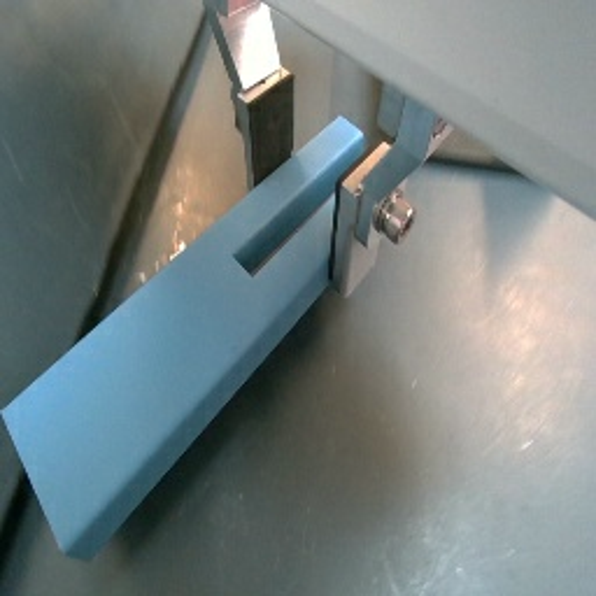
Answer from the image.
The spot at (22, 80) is 4.6 centimeters above the table.
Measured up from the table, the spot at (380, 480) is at 0.0 centimeters.
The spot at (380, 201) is 5.3 centimeters above the table.
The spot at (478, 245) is 0.0 centimeters above the table.
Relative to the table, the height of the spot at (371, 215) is 4.8 centimeters.
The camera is 13.1 centimeters above the table.
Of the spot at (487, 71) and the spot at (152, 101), the spot at (152, 101) is lower.
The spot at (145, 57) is 2.4 centimeters above the table.
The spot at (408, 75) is 9.3 centimeters above the table.
